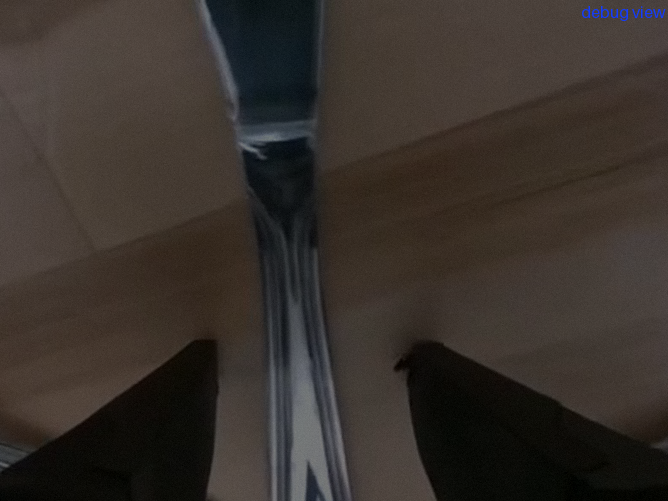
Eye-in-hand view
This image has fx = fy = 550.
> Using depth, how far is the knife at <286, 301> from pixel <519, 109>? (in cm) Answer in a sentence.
The estimated distance from pixel <519, 109> to the knife at <286, 301> is 4.9 cm.
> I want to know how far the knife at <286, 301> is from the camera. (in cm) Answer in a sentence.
The camera depth at the knife at <286, 301> is 9.9 cm.
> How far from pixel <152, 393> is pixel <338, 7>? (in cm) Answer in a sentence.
A string stretched from pixel <338, 7> to pixel <152, 393> would measure 6.2 cm.
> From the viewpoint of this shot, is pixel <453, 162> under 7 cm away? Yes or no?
no
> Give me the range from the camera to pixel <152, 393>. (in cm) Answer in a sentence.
Seen from the camera, pixel <152, 393> lies at a depth of 7.6 cm.
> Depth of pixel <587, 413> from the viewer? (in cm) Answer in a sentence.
From the lens, pixel <587, 413> is about 11.7 cm away.
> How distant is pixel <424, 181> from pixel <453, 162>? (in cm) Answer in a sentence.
The distance separating pixel <453, 162> and pixel <424, 181> is roughly 0.5 cm.
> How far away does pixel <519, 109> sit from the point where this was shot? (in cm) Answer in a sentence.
The depth of pixel <519, 109> is 8.9 cm.
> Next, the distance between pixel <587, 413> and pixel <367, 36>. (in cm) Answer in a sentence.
A string stretched from pixel <587, 413> to pixel <367, 36> would measure 8.6 cm.
